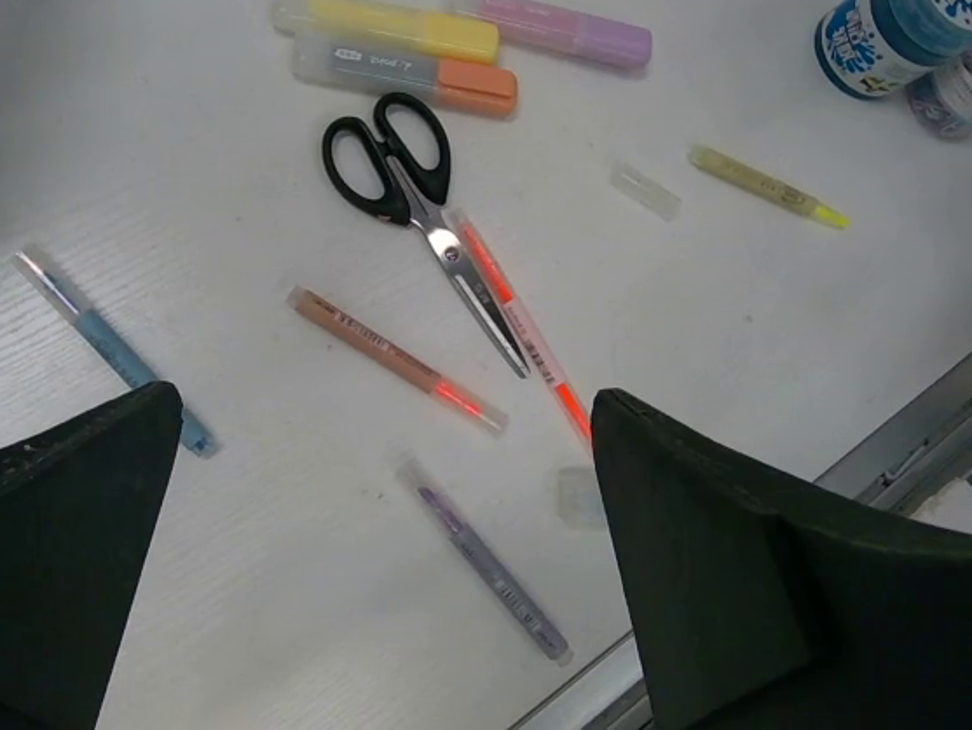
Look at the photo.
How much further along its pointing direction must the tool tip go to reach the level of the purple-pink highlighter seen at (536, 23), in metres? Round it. 0.28 metres.
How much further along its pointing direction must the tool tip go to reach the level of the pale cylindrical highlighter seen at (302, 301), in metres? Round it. 0.13 metres.
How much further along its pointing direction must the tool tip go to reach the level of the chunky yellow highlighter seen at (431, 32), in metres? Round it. 0.25 metres.
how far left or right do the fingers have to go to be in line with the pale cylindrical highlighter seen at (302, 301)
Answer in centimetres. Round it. 4 centimetres to the left.
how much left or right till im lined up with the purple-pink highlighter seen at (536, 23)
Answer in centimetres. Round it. 7 centimetres to the right.
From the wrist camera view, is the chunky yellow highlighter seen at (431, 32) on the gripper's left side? No.
